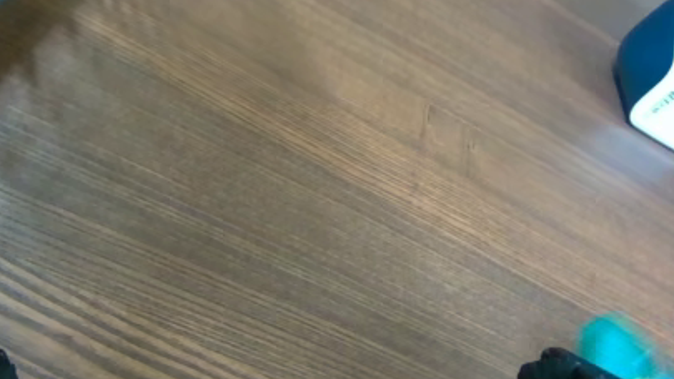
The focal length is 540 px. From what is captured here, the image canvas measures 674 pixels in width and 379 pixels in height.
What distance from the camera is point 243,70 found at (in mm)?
299

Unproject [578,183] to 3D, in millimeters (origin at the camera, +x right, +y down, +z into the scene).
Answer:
(172, -4, 408)

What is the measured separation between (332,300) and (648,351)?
215 millimetres

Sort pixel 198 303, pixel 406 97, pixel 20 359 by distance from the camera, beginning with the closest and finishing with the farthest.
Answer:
pixel 20 359 < pixel 198 303 < pixel 406 97

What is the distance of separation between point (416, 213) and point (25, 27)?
221mm

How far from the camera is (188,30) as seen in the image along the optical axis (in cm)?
29.3

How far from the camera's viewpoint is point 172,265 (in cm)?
21.6

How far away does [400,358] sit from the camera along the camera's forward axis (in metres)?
0.248

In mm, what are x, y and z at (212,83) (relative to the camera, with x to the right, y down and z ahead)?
(-66, -56, 281)

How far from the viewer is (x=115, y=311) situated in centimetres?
19.4

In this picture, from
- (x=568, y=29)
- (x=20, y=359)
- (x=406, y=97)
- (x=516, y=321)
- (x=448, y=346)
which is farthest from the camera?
(x=568, y=29)

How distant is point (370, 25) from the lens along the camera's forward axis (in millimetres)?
387

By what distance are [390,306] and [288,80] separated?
14.0 cm

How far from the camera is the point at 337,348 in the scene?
235mm

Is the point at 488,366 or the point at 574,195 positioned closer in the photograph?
the point at 488,366

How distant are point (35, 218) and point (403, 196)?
0.188 meters

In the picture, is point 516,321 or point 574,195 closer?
point 516,321

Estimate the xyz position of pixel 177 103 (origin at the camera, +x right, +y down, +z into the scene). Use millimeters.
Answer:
(-80, -43, 261)

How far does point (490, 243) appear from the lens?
0.324m

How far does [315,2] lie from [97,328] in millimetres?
265

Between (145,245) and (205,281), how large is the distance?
29 mm

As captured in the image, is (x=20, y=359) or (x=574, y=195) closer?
(x=20, y=359)

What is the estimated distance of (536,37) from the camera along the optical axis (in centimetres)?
51.3
